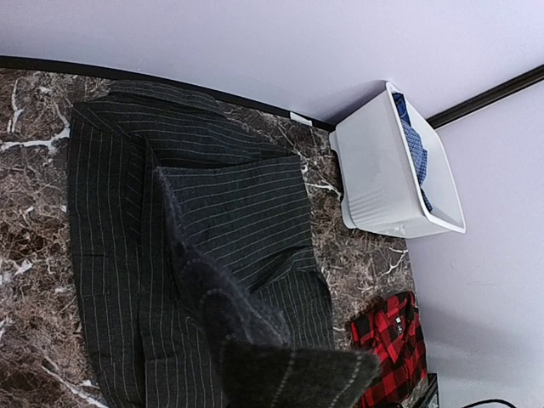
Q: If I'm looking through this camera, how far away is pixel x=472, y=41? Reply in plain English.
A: 38.1 cm or so.
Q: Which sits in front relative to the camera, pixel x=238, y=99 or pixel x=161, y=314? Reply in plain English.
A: Should be pixel x=161, y=314.
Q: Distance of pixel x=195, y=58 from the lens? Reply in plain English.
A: Pixel x=195, y=58 sits about 36.9 cm away.
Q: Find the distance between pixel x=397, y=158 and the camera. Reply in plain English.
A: Somewhere near 44.5 cm.
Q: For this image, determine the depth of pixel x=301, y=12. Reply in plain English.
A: 31.7 cm, roughly.
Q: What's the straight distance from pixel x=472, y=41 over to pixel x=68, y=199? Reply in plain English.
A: I get 66.1 cm.
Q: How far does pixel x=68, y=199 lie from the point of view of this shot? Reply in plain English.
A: Estimated at 24.7 cm.
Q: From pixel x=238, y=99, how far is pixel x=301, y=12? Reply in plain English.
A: About 19.5 cm, straight-line.
